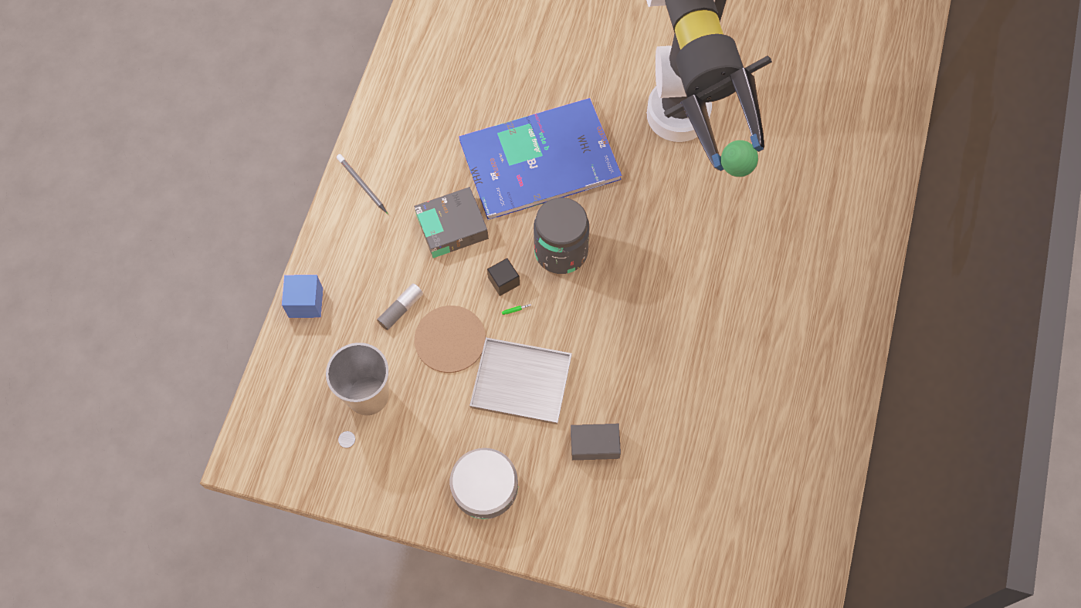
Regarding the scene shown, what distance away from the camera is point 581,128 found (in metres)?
1.689

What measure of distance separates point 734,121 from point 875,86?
21.7 centimetres

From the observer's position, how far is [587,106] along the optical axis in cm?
170.4

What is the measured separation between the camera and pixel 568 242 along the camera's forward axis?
60.20 inches

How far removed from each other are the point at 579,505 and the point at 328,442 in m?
0.335

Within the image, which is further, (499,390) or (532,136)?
(532,136)

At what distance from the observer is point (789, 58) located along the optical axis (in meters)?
1.747

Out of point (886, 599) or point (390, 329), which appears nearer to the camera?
point (886, 599)

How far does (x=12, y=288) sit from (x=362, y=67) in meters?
0.824

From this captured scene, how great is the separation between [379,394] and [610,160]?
0.480 metres

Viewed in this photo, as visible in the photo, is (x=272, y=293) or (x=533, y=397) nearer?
(x=533, y=397)

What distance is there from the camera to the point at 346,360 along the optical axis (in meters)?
1.500

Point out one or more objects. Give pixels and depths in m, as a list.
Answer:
- tray (521,380): 1.552 m
- coaster (449,339): 1.575 m

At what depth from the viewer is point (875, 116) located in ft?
5.600

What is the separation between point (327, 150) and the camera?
2.398 m

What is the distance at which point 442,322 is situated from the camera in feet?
5.199

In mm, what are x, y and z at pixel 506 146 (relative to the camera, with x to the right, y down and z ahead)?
(-48, -225, 1679)

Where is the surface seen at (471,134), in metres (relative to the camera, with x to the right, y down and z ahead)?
(-0.099, -0.243, 1.688)
